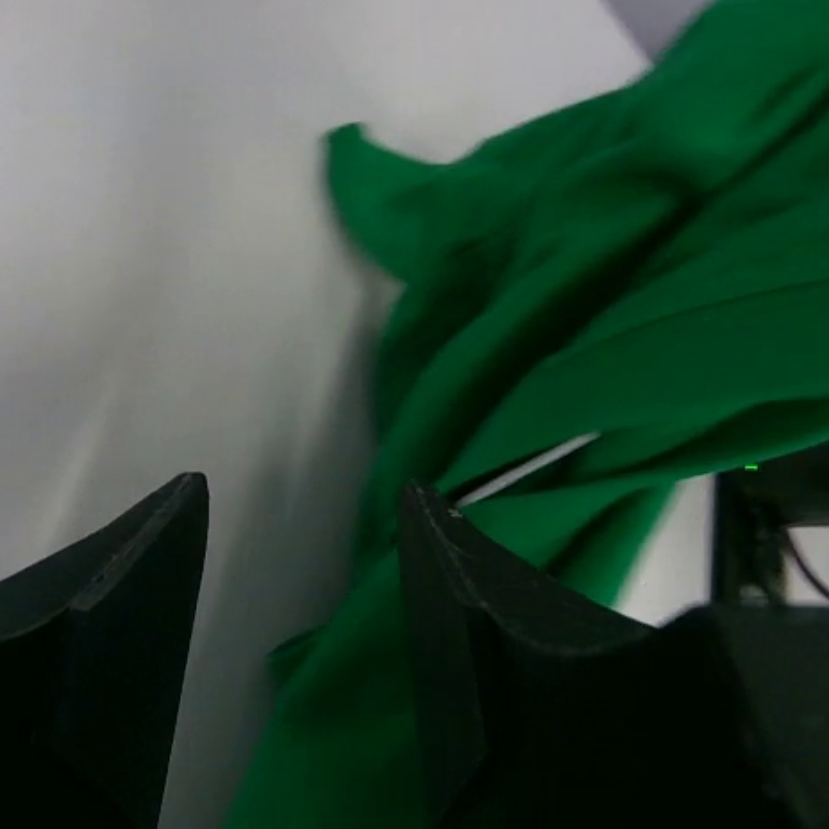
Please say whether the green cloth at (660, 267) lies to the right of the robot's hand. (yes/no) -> yes
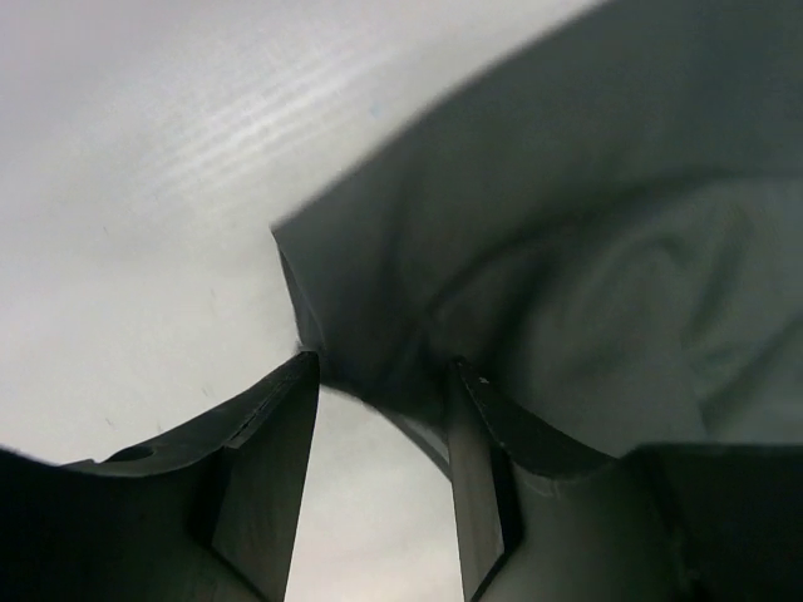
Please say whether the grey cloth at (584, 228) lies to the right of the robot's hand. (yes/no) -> yes
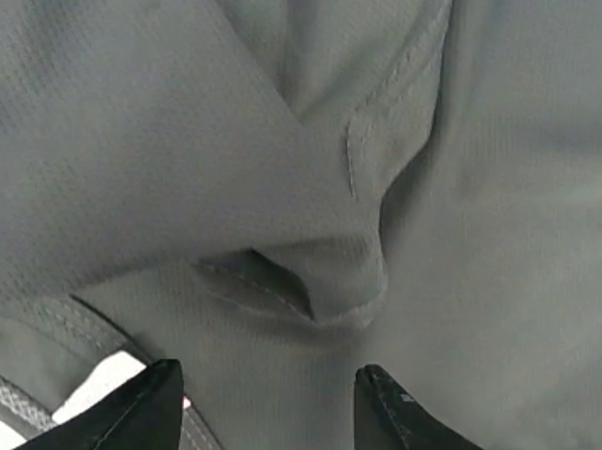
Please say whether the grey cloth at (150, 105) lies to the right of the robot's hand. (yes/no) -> no
